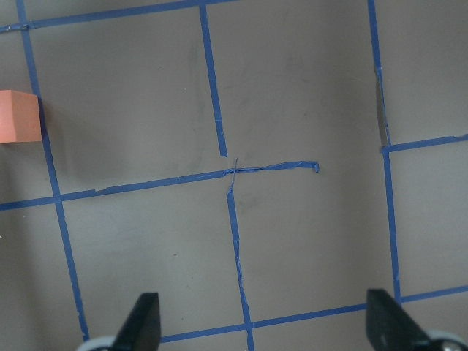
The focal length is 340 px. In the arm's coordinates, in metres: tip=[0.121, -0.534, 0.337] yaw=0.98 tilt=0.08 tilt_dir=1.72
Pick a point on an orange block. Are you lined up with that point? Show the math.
Orange block: at (20, 122)
Where the gripper would land: (231, 204)
Gap right in the image ≈ -0.266 m
Gap up in the image ≈ 0.118 m
Image right, in the arm's axes = (cos(yaw), sin(yaw)) = (cos(0.98), sin(0.98)) = (0.557, 0.830)
Image up, in the arm's axes = (-sin(yaw), cos(yaw)) = (-0.830, 0.557)
Move = gap right · image right + gap up · image up = -0.266 · (0.557, 0.830) + 0.118 · (-0.830, 0.557) = (-0.246, -0.155) m
Goal = tip + move = (0.121, -0.534) + (-0.246, -0.155) = (-0.125, -0.689) m
Length of the move = √((-0.246)² + (-0.155)²) = 0.291 m
Lined up (within 0.02 m)? 0.291 ≥ 0.02, so no
